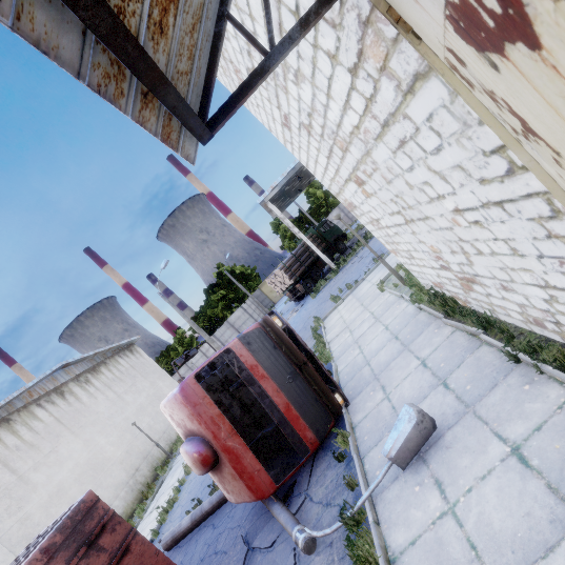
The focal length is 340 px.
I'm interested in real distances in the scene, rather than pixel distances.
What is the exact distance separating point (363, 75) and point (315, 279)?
86.8 ft

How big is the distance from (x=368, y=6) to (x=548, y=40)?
96.3 inches

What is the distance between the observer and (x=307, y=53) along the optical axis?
11.7 ft

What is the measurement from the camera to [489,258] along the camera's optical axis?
4.05m

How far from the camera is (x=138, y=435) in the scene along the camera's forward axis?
22.0 m

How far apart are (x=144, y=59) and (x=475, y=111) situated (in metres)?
2.11

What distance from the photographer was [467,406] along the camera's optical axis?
4.88 metres

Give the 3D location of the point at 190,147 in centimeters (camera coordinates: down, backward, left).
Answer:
(-94, -238, 63)

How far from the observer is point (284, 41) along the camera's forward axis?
2.27 meters

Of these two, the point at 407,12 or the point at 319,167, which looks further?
the point at 319,167

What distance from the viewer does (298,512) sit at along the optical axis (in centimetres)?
635

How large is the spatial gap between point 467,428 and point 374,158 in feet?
13.0

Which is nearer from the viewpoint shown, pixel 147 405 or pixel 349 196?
pixel 349 196

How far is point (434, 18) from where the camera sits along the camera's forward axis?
1120 millimetres

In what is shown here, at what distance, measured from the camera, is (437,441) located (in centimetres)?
486

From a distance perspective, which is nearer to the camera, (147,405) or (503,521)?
(503,521)

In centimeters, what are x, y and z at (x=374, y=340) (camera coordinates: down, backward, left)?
(169, -972, -270)

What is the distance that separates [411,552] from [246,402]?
18.8 feet

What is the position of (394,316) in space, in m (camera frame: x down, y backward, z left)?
(1.00, -9.88, -3.35)

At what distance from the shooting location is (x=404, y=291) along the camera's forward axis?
1072cm

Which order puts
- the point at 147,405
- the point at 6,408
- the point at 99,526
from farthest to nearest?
the point at 147,405 > the point at 6,408 > the point at 99,526

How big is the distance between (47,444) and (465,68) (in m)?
22.1

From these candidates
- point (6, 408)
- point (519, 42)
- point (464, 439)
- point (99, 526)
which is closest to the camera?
point (519, 42)
